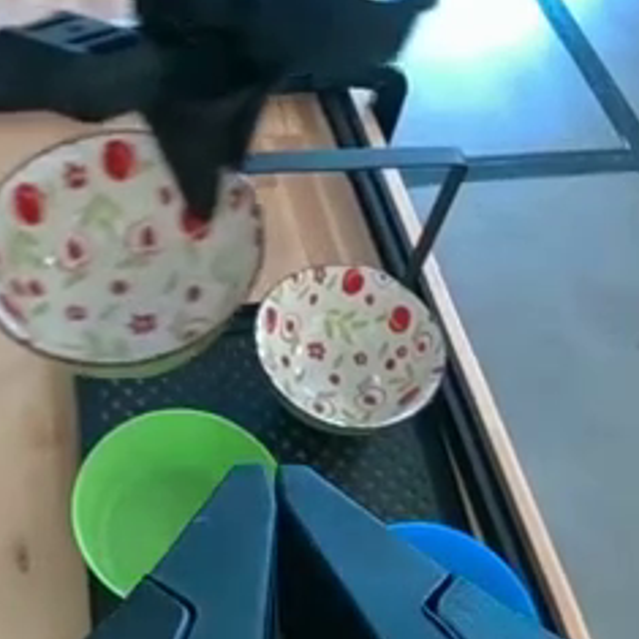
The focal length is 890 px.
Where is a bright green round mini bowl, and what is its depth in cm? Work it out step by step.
Pixel: (161, 460)
Edges: (78, 546), (226, 422)
Size in pixels = sqrt((226 - 78)^2 + (546 - 422)^2) = 193 px
Real size ≈ 11.1 cm
Distance from the camera = focal length * real size / size in pixels = 890 * 11.1 / 193 = 51.2 cm
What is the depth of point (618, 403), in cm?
162.4
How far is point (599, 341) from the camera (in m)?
1.70
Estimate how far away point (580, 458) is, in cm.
155.1
